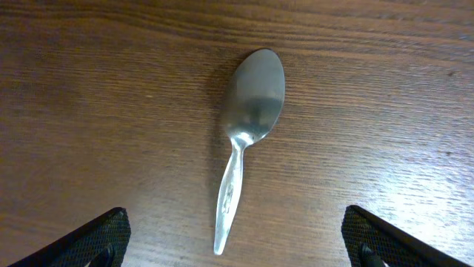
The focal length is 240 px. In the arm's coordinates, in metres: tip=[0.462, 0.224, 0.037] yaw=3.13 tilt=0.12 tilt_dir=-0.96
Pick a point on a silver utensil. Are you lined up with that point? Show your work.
Silver utensil: at (255, 90)
Where the gripper would land: (241, 172)
Offset right in the picture ≈ 0.006 m
Offset up in the picture ≈ 0.045 m
Picture right, in the arm's axes = (cos(yaw), sin(yaw)) = (cos(3.13), sin(3.13)) = (-1.000, 0.012)
Picture up, in the arm's axes = (-sin(yaw), cos(yaw)) = (-0.012, -1.000)
Move = offset right * picture right + offset up * picture up = 0.006 * (-1.000, 0.012) + 0.045 * (-0.012, -1.000) = (-0.007, -0.045) m
Goal = tip + move = (0.462, 0.224) + (-0.007, -0.045) = (0.455, 0.179) m
Distance to move = sqrt((-0.007)^2 + (-0.045)^2) = 0.046 m
Lined up (within 0.02 m)? 0.046 >= 0.02, so no
